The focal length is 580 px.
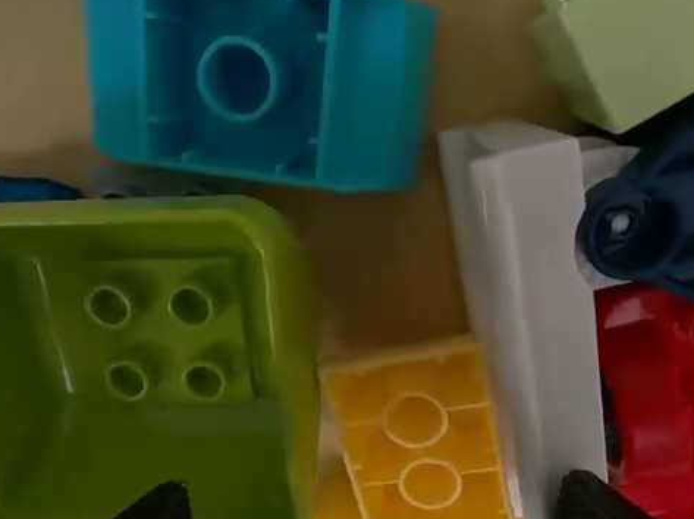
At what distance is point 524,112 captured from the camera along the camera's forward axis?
113 mm

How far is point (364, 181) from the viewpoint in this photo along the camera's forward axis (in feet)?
0.304

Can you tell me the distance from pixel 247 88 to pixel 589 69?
0.178ft

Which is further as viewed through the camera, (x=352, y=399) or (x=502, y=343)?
(x=352, y=399)

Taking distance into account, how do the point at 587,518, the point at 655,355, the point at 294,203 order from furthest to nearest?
the point at 294,203 > the point at 655,355 > the point at 587,518

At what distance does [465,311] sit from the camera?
4.95 inches

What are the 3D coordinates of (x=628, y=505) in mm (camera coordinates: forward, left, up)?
(76, -39, -34)

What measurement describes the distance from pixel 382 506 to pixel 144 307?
0.211 feet

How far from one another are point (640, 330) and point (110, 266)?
100mm

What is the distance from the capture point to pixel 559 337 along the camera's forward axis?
0.277 ft

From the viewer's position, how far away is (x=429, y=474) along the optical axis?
11.2 centimetres

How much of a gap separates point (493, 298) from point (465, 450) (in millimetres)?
38

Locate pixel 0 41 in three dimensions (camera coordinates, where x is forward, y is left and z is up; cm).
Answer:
(12.7, 7.3, 4.6)

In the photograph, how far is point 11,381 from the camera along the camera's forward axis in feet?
0.393

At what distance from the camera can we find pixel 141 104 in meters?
0.093

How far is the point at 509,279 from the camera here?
83 millimetres

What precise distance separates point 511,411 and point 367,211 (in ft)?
0.180

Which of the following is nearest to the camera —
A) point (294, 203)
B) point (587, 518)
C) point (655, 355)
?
point (587, 518)

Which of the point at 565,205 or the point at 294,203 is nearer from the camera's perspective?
the point at 565,205

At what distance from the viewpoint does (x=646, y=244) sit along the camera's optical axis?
0.286ft

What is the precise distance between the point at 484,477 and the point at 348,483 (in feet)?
0.134

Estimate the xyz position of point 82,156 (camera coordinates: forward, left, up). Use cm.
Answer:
(13.1, 5.8, 2.3)

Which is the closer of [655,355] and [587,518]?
[587,518]
